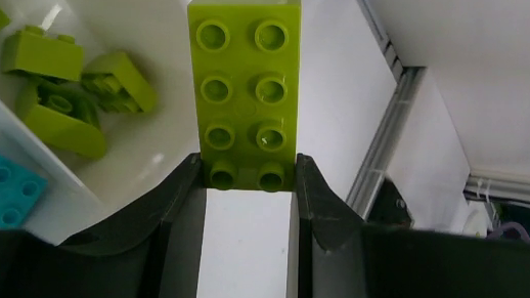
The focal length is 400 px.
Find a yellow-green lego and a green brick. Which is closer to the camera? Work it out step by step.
Yellow-green lego: pixel (245, 34), depth ~ 11.3 cm
Green brick: pixel (31, 52), depth ~ 19.7 cm
Depths: 11.3 < 19.7
Closer to the camera: yellow-green lego
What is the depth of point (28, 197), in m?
0.21
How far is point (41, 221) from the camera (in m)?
0.21
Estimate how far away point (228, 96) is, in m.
0.12
